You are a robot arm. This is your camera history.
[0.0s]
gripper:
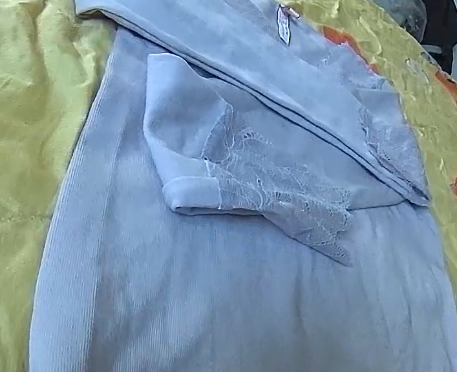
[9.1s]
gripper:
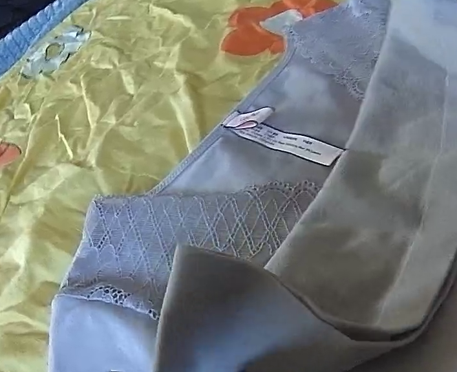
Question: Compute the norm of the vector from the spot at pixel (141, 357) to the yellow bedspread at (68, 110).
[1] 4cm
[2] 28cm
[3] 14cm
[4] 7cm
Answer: [2]

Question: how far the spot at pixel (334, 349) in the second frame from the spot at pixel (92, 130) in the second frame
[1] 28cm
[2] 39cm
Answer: [1]

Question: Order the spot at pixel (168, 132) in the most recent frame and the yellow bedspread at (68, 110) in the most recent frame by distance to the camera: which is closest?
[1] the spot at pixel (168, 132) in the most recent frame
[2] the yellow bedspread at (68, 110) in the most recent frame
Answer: [1]

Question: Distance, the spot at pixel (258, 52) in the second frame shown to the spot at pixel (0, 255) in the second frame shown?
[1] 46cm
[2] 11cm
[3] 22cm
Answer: [3]

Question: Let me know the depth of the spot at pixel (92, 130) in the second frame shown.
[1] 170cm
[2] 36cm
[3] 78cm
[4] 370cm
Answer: [2]

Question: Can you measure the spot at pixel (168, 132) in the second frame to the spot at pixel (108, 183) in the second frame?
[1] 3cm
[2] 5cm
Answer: [2]

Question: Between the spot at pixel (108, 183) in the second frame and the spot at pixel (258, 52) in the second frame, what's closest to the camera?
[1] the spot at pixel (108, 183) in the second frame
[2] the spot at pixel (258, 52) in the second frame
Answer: [1]

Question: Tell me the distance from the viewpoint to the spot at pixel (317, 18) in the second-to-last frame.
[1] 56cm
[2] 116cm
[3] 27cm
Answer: [1]

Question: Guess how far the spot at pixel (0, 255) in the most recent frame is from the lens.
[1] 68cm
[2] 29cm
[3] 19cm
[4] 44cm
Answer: [2]

